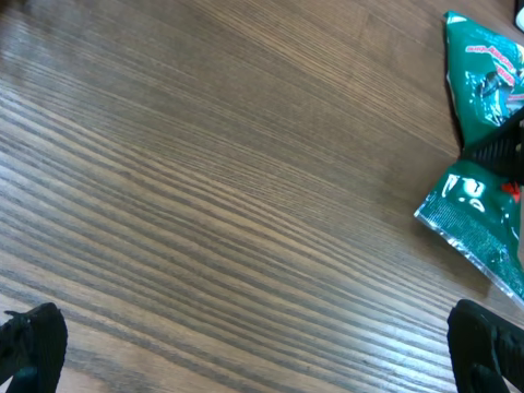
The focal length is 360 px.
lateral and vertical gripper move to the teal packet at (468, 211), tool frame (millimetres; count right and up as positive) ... (167, -65)
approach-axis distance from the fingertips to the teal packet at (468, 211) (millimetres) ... 183
